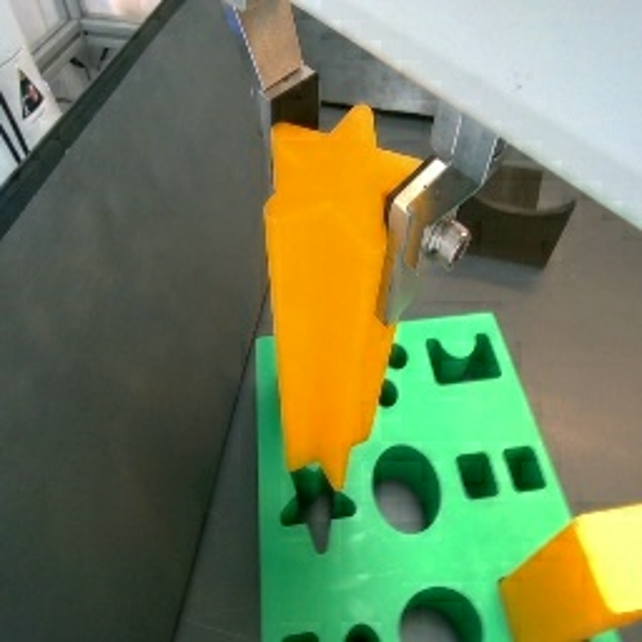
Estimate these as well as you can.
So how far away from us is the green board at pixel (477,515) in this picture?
0.289 metres
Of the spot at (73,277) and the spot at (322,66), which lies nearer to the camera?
the spot at (73,277)
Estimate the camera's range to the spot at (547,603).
0.217 metres
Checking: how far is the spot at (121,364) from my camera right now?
0.304 metres
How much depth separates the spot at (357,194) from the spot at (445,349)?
0.242 metres
